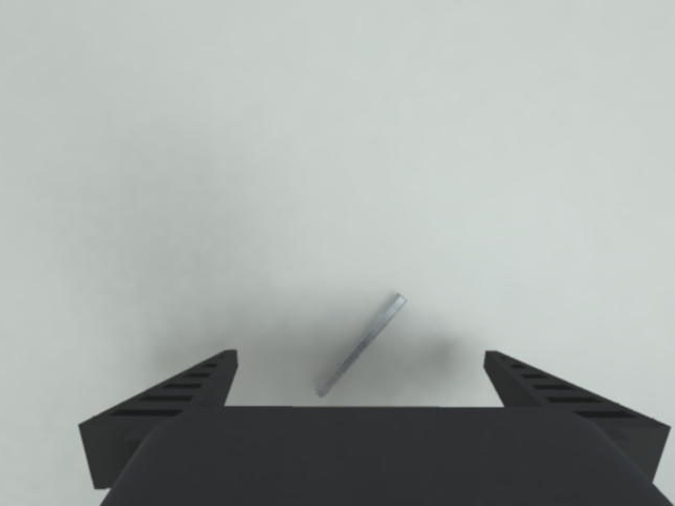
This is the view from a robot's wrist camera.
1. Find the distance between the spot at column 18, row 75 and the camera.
approximately 0.164 metres
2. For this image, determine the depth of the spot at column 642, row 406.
approximately 0.159 metres
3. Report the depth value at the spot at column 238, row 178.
approximately 0.162 metres
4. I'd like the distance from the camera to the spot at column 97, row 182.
approximately 0.165 metres
